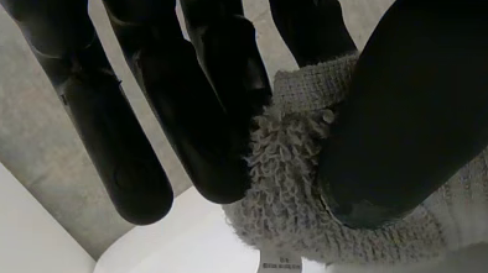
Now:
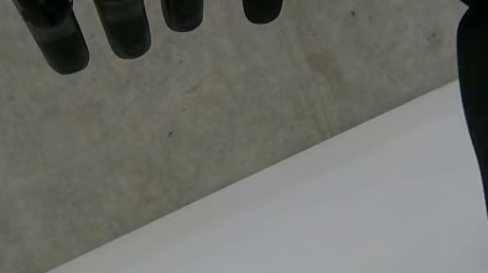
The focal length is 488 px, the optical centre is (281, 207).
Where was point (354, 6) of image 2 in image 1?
out of view
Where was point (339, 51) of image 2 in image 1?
out of view
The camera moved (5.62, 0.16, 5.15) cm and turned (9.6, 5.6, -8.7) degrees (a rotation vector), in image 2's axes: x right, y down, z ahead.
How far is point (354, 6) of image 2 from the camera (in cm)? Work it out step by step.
In image 1: out of view, so can't triangulate
Depth by eye ≈ 69.5 cm
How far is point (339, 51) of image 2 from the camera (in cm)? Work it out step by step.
In image 1: out of view, so can't triangulate
Depth by eye ≈ 70.3 cm
